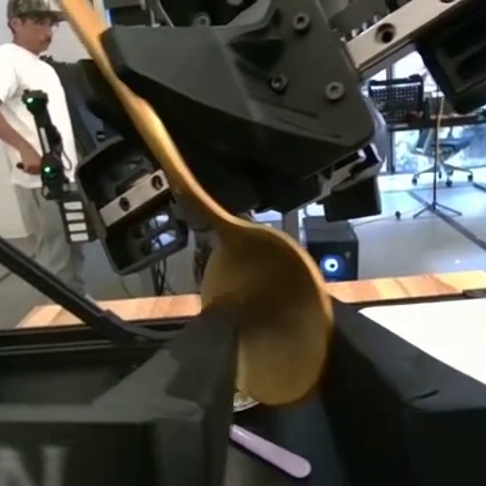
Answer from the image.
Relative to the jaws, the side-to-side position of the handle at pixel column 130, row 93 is 34 millimeters left.
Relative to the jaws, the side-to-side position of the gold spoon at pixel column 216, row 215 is 16 millimeters left.
